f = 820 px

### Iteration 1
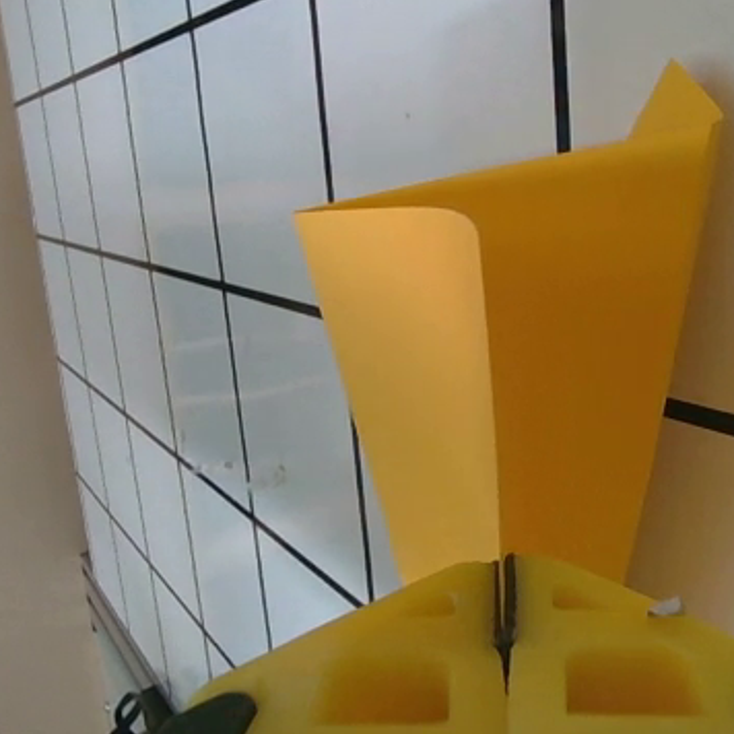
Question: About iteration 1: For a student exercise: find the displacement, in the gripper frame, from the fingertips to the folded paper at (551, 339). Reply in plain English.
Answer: 7 mm right, 16 mm up and 34 mm forward in the gripper frame.


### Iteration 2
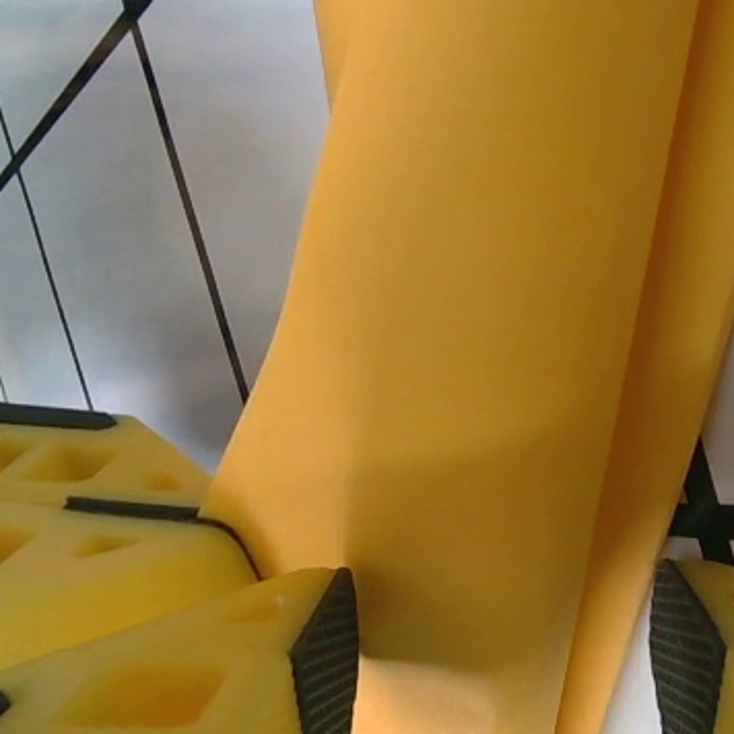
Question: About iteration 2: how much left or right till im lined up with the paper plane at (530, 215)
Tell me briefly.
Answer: 2 mm right, roughly.

